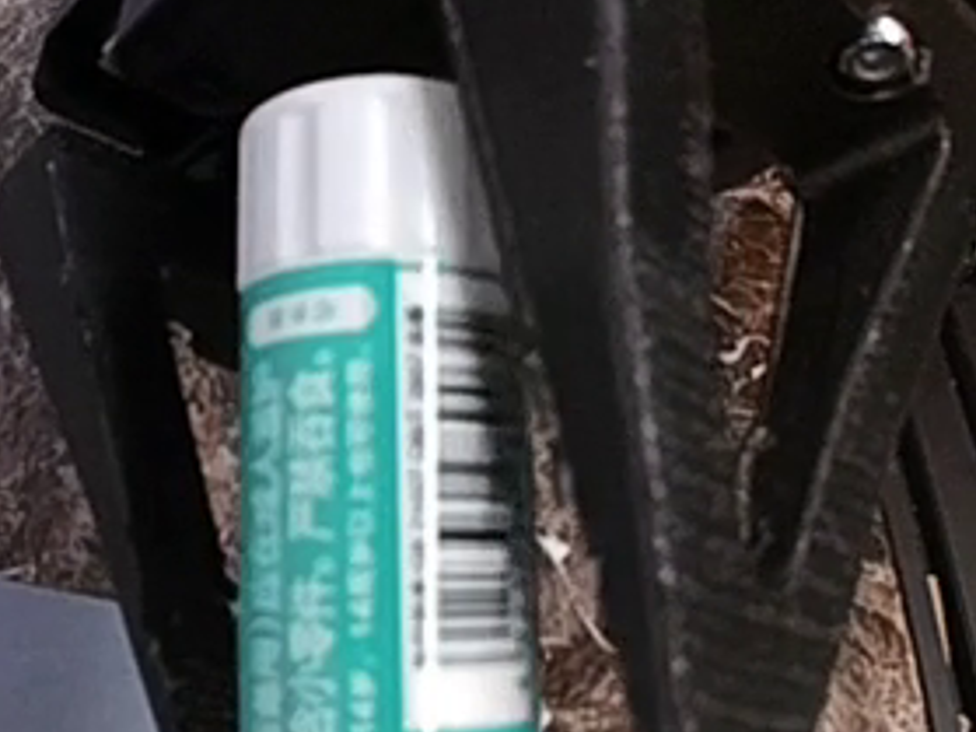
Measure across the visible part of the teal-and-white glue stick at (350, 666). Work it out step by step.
Real size ≈ 2.1 cm
Edge pixels: (242, 668), (533, 663)
Size in pixels = √((533 − 242)² + (668 − 663)²) = 291 px
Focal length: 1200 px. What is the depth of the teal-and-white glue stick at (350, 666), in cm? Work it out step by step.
Depth = focal length × real size ÷ size in pixels = 1200 × 2.1 ÷ 291 = 8.7 cm
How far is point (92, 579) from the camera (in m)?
0.328
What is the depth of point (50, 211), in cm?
12.9
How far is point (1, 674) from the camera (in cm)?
30.5
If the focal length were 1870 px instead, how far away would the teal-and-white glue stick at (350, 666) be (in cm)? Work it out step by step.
Depth = focal length × real size ÷ size in pixels = 1870 × 2.1 ÷ 291 = 13.5 cm
